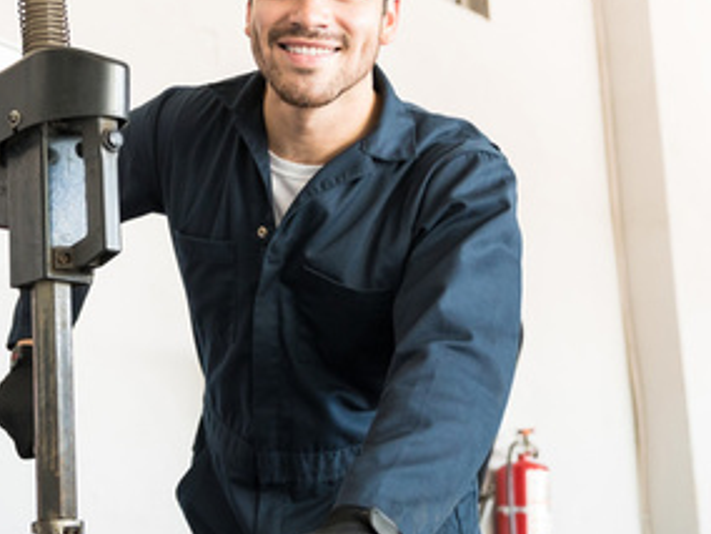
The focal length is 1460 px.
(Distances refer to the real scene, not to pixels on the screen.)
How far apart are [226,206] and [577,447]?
8.05 feet

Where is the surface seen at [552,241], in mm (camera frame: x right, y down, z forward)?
(532, -68, 4082)

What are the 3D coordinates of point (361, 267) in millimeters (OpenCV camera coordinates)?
(6, 0, 1647)

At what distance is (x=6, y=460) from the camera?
2.29 m

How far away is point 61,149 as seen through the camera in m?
1.28

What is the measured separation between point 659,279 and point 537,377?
0.68 metres

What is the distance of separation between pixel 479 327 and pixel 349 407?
0.87ft

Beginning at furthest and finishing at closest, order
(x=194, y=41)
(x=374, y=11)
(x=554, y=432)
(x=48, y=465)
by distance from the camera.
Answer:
(x=554, y=432)
(x=194, y=41)
(x=374, y=11)
(x=48, y=465)

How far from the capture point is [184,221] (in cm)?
178

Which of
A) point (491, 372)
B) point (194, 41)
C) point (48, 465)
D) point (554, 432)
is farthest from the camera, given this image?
point (554, 432)

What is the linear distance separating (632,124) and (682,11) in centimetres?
50

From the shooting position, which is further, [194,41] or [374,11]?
[194,41]

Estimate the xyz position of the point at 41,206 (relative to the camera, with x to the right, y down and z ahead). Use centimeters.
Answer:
(-28, -5, 126)

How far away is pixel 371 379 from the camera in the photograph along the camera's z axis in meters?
1.70

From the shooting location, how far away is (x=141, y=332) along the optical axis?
8.51 ft

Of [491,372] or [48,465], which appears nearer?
[48,465]

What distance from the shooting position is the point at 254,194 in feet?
5.70

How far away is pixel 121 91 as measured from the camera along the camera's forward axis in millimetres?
1291

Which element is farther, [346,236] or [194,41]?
[194,41]

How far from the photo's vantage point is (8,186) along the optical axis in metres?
1.31

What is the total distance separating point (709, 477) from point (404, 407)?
317 cm

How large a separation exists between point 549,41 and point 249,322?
109 inches

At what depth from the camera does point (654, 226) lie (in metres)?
4.41
